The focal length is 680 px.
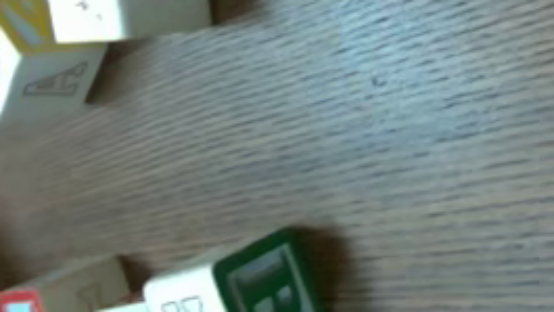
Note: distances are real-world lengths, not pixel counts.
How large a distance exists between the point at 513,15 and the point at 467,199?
1.67 inches

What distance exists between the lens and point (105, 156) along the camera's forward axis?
0.24 metres

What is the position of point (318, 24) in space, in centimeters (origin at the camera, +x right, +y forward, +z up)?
(1.0, 16.3, 3.2)

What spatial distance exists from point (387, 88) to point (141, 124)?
95 millimetres

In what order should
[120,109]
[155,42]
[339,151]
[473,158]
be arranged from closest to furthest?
[473,158] → [339,151] → [155,42] → [120,109]

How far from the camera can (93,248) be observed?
26.0cm

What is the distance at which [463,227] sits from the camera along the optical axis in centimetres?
15.0

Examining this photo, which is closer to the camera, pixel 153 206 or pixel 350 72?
pixel 350 72

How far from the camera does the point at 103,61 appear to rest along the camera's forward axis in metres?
0.23

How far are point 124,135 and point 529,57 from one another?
0.14 meters

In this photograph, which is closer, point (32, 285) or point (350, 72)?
point (350, 72)

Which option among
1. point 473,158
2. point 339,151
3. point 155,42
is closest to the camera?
point 473,158

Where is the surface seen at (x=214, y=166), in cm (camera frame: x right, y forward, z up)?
(-1.7, 20.3, -0.3)

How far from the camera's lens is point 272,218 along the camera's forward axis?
191 mm

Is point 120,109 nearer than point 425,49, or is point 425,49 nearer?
point 425,49

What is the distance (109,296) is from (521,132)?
159mm

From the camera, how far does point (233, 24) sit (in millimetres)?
183

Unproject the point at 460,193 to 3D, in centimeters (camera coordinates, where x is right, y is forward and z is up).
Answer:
(4.1, 14.8, -0.8)

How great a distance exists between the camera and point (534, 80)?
129 mm

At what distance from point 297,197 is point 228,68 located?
1.57 inches

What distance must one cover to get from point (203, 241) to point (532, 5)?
0.416ft

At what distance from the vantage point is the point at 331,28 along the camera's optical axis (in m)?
0.16

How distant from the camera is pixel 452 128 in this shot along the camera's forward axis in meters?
0.14
